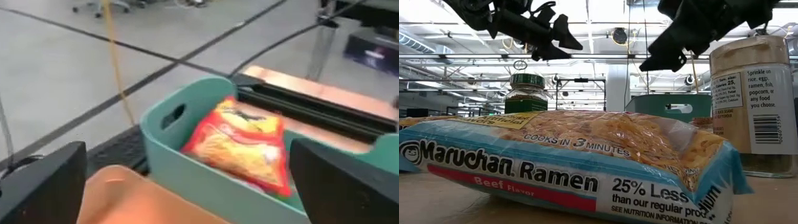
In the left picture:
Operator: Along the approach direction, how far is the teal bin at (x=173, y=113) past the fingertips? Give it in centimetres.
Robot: 31.1 centimetres.
